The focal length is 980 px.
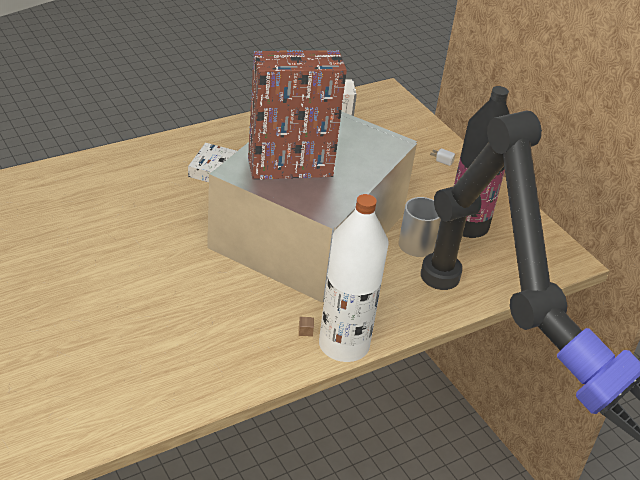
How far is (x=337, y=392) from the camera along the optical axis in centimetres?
275.9

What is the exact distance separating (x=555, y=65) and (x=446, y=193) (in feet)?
1.942

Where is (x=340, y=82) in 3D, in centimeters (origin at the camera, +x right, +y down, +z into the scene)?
(3.4, -26.1, 161.5)

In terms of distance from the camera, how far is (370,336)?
1.633 m

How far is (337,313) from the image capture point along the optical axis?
1574mm

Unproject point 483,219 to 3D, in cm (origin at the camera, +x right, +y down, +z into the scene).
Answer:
(31.7, -4.0, 189.5)

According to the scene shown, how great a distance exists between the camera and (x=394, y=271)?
5.985 ft

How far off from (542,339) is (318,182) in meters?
0.934

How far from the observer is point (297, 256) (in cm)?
171.1

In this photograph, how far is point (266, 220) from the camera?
170.3cm

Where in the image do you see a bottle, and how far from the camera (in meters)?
[353, 283], 1.523 meters

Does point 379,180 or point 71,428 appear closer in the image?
point 71,428

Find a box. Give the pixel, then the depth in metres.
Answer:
(295, 113), 1.639 metres

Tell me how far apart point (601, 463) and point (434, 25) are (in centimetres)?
245.4

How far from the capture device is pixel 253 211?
170.8 cm

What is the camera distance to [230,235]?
5.818 feet

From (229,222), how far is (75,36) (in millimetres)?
2659

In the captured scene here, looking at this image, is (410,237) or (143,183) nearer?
(410,237)

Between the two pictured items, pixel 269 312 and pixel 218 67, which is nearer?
pixel 269 312
